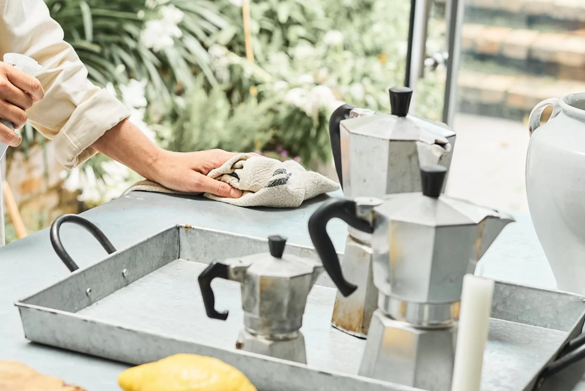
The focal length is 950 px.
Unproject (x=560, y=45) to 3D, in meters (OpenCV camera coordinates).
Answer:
(1.14, -0.64, 4.08)

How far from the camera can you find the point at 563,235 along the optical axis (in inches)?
50.4

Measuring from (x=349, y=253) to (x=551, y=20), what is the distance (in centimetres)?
312

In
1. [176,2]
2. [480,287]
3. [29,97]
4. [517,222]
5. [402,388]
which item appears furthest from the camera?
[176,2]

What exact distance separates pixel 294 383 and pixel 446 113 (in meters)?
2.61

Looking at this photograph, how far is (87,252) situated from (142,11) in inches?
91.3

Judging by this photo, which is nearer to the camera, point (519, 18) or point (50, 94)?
point (50, 94)

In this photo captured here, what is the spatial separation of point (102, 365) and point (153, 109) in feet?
8.93

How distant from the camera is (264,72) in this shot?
4122 millimetres

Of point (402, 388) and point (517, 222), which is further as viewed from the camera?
point (517, 222)

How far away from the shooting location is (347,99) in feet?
14.1

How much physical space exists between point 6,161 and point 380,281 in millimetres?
2536

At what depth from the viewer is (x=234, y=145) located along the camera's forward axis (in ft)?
12.7

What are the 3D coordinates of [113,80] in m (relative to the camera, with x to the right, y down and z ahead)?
(-0.65, -0.42, 3.49)

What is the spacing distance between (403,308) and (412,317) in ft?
0.05

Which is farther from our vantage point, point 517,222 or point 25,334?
point 517,222

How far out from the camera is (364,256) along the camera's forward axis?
1.20 meters

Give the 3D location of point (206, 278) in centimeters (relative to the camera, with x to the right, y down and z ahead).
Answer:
(-9, 9, 104)

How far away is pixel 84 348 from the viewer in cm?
109

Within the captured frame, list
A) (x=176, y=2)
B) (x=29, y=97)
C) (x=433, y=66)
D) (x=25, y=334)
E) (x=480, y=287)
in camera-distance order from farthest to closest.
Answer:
(x=176, y=2) > (x=433, y=66) > (x=29, y=97) > (x=25, y=334) > (x=480, y=287)

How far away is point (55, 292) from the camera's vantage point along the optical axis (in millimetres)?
1174

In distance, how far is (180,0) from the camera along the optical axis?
12.9 ft

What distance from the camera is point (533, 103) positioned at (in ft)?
13.5
